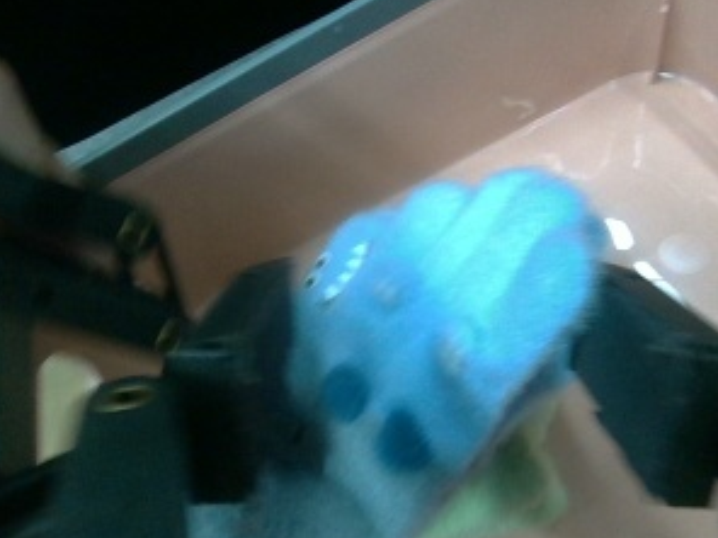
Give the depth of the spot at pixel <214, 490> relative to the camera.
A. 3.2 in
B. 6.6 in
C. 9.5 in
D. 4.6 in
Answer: A
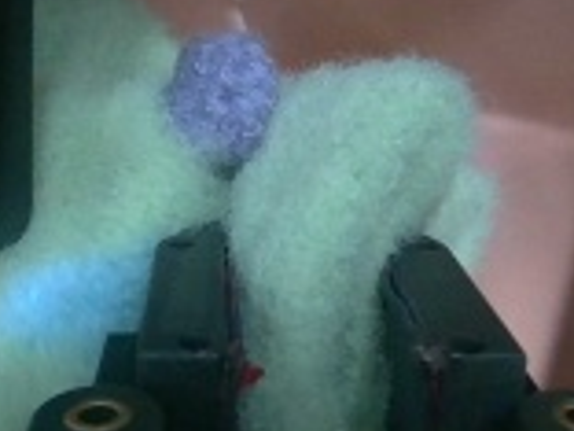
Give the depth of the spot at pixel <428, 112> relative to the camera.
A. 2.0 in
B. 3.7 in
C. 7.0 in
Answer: B
